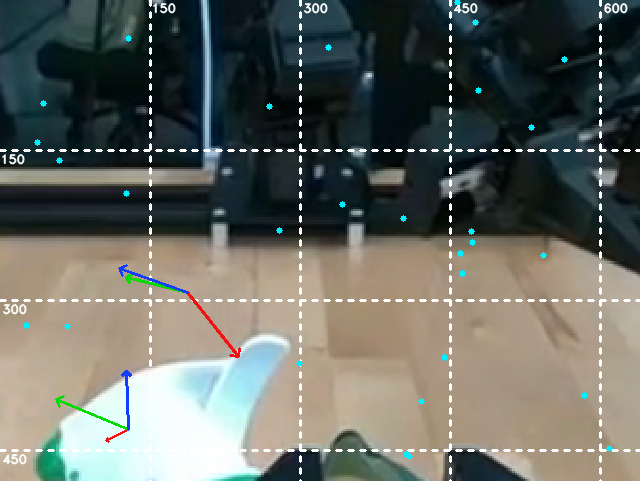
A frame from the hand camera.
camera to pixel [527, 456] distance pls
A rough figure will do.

about 47 centimeters

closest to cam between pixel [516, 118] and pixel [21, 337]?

pixel [516, 118]

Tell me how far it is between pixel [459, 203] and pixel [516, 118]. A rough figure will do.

about 6 centimeters

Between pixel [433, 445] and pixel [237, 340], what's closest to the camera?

pixel [433, 445]

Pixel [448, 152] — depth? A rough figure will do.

about 44 centimeters

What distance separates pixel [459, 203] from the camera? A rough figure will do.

about 45 centimeters

